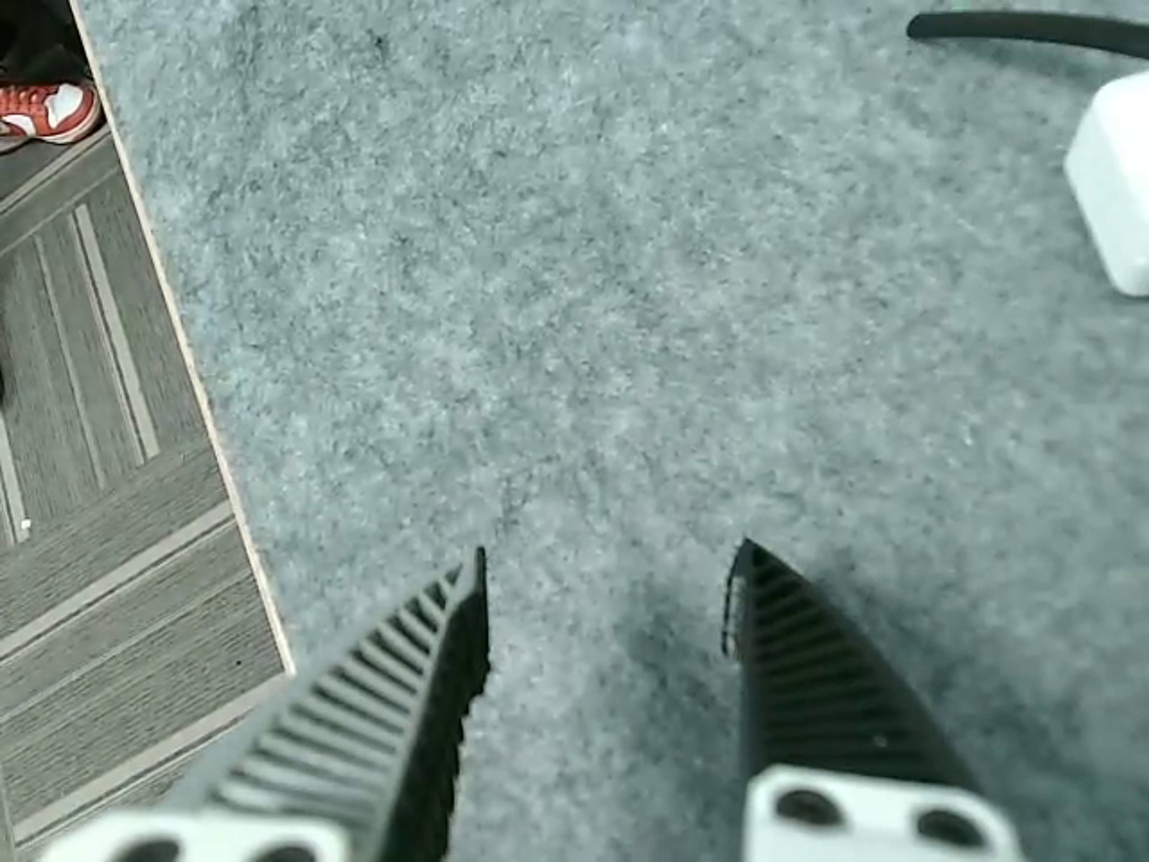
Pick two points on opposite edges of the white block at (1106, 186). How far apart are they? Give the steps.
Real size: about 2.9 cm
Edge pixels: (1106, 85), (1106, 272)
Size in the image = 272 - 85 = 187 px
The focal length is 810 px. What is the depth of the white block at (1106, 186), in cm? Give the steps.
Depth = focal length * real size / size in the image = 810 * 2.9 / 187 = 12.6 cm
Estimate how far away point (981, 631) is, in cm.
12.9
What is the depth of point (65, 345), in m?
1.300
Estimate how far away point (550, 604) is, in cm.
15.3
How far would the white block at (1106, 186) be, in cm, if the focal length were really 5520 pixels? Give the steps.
Depth = focal length * real size / size in the image = 5520 * 2.9 / 187 = 85.6 cm
